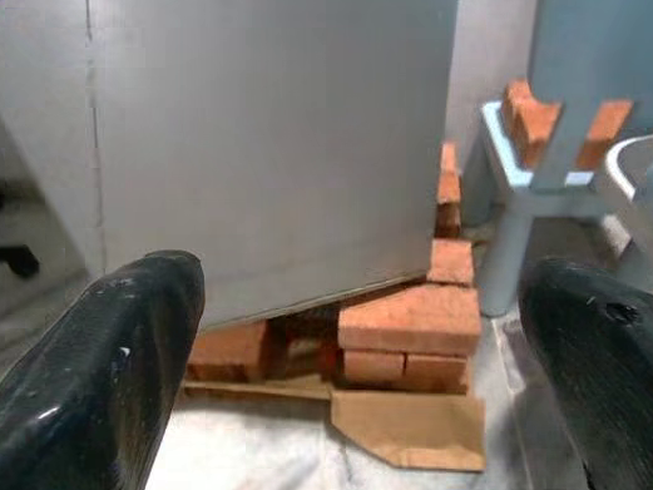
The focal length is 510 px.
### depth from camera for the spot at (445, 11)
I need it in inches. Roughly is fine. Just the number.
19

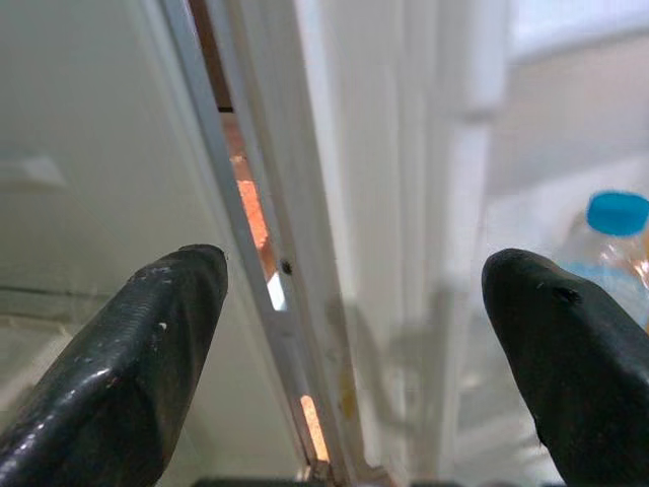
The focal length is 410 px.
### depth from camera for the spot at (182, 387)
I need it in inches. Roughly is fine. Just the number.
3

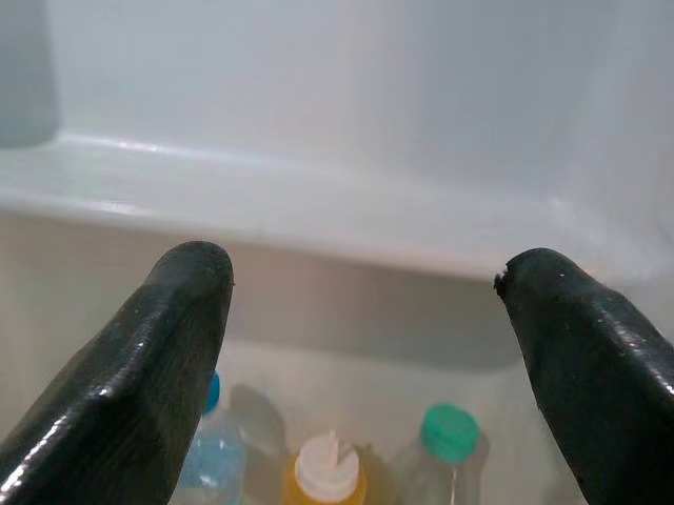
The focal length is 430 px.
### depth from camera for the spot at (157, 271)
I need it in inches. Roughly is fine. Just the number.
3

